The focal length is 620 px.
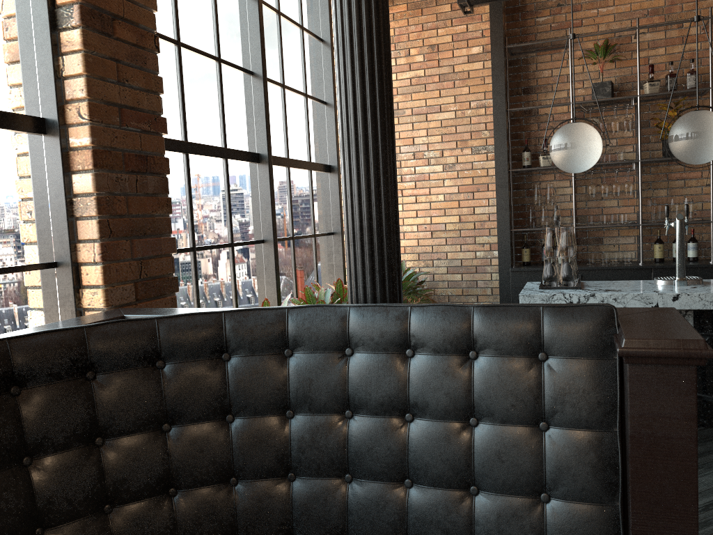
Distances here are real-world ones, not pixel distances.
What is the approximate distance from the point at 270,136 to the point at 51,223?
183cm

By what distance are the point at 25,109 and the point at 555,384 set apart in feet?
6.91

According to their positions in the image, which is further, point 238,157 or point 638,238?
point 638,238

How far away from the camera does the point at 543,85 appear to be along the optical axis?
6.08 m

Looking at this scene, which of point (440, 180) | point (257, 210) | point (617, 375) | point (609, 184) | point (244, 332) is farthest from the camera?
point (440, 180)

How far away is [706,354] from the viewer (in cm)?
132

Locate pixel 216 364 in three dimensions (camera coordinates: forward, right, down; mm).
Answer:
(1763, -399, 277)

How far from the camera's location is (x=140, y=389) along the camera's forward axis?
1678 mm

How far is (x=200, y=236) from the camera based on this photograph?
3.38 metres

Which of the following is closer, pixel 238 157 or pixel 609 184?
pixel 238 157

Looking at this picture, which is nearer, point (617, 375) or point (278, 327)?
point (617, 375)

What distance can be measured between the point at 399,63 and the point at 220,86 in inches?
118

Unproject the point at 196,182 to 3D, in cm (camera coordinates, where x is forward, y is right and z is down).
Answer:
(335, -87, -46)

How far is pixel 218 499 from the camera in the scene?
5.61 feet

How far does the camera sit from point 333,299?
13.1 feet

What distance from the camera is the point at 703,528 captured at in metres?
2.74

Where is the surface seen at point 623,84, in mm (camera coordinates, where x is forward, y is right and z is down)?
(5826, 2520, -1725)

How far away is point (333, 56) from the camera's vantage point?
5065mm

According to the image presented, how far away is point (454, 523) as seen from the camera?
1.59 metres

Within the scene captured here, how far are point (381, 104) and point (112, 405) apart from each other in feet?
4.23

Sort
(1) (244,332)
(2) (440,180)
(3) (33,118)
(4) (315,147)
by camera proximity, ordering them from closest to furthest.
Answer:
(1) (244,332) → (3) (33,118) → (4) (315,147) → (2) (440,180)

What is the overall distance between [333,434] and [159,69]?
2186 mm

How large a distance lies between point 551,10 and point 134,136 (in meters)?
4.82
